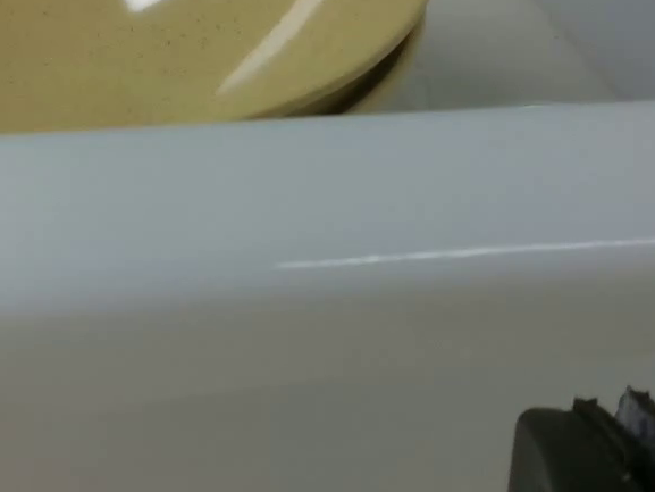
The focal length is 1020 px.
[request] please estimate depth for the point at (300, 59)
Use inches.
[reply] Looks like 12.8in.
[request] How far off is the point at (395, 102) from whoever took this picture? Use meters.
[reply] 0.411m, roughly.
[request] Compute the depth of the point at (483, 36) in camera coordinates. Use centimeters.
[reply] It's roughly 46.0cm from the lens.
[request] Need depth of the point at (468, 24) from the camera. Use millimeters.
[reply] Looks like 468mm.
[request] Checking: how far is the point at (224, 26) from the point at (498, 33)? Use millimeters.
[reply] Roughly 154mm.
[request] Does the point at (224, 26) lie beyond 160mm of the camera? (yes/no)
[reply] yes
